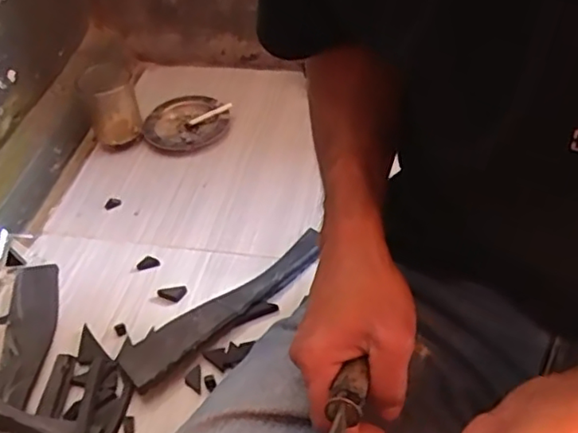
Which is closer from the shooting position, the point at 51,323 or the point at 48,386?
the point at 48,386

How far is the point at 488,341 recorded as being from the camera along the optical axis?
399 mm

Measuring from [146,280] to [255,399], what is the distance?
28.9 centimetres

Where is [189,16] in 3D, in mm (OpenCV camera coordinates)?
(-146, -293, 877)

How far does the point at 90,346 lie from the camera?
0.575 metres

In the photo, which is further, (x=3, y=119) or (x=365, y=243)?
(x=3, y=119)

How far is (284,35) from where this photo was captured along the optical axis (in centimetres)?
39.0

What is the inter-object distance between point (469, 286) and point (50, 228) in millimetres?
513

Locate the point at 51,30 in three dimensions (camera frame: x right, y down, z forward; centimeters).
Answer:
(-32.1, -25.1, 81.0)

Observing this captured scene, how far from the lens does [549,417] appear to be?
24.8cm

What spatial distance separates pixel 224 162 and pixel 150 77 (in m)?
0.241

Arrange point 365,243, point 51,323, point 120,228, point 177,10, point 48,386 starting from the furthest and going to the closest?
1. point 177,10
2. point 120,228
3. point 51,323
4. point 48,386
5. point 365,243

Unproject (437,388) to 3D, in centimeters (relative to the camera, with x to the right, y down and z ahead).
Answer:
(9.9, 11.4, 39.8)

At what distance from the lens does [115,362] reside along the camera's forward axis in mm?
563

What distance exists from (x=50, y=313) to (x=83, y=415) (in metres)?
0.140

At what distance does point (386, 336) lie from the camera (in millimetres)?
334

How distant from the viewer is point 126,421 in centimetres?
53.2

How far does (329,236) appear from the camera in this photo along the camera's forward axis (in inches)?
15.12

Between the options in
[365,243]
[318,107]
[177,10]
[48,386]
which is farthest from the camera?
[177,10]

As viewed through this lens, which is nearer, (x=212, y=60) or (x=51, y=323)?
(x=51, y=323)

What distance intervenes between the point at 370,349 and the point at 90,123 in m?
0.620

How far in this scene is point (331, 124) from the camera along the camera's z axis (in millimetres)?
422

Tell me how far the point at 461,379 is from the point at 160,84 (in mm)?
676
